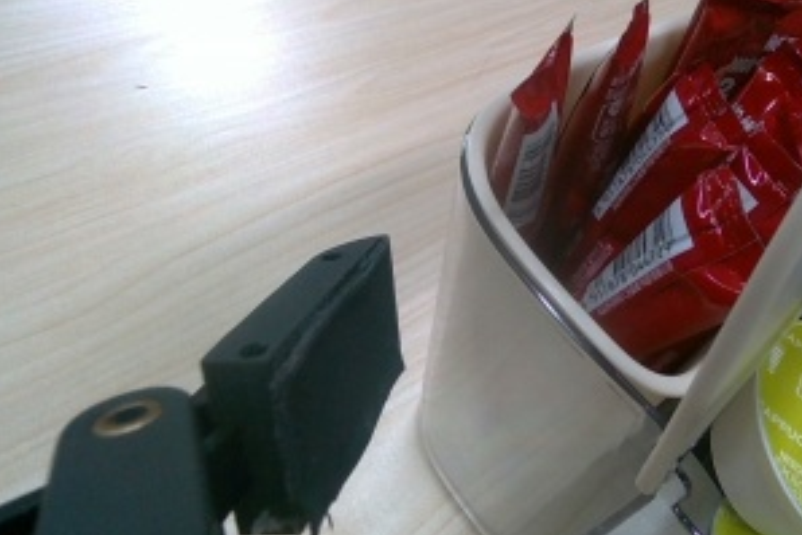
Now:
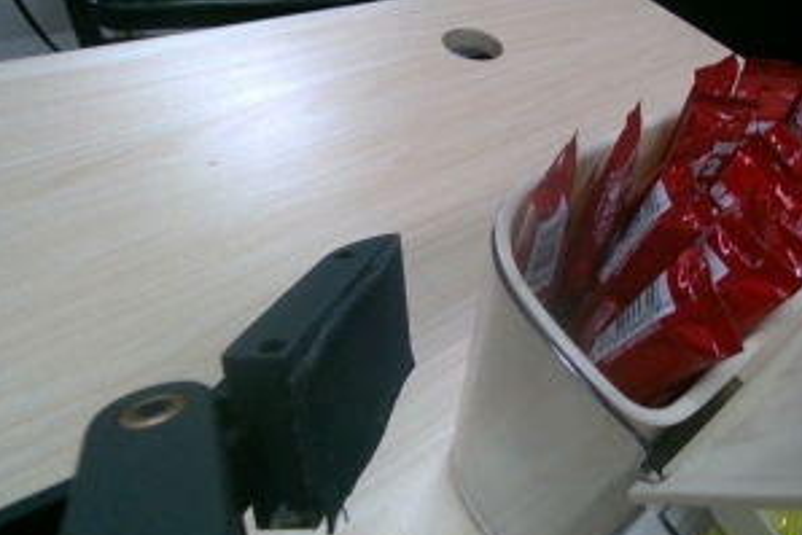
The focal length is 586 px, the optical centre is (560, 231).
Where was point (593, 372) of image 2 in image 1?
[591, 327]
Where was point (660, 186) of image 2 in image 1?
[673, 98]
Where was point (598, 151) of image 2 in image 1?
[593, 60]
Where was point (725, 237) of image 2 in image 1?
[753, 163]
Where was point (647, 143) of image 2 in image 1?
[651, 54]
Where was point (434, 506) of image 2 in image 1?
[399, 474]
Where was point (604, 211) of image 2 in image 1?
[602, 129]
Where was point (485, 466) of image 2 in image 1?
[456, 432]
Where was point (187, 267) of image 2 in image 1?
[109, 204]
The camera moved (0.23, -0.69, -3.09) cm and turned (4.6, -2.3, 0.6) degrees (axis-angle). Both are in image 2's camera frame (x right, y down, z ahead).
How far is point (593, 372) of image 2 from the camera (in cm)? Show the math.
Match in image 1: (591, 327)
Lens distortion: small
Without the rotation = (591, 327) rotated by (-4.6, 2.3, -0.6) degrees = (617, 376)
Disparity in x = 617 − 593 = 24 px
Pixels from centre = 617 − 560 = 57 px
Depth = (focal length × move right − pixels from centre × move ahead) ÷ disparity = (586 × 0.23 − 57 × (-3.09)) ÷ 24 = (134.78 − (-176.13)) ÷ 24 = 310.91 ÷ 24 = 13.0 cm
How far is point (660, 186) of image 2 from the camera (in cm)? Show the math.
Match in image 1: (673, 98)
Lens distortion: small
Without the rotation = (673, 98) rotated by (-4.6, 2.3, -0.6) degrees = (695, 145)
Disparity in y = 145 − 186 = -41 px
Pixels from centre = 145 − 231 = -86 px
Depth = (focal length × move down − pixels from centre × move ahead) ÷ disparity = (586 × (-0.69) − (-86) × (-3.09)) ÷ (-41) = (-404.34 − 265.74) ÷ (-41) = -670.08 ÷ (-41) = 16.3 cm
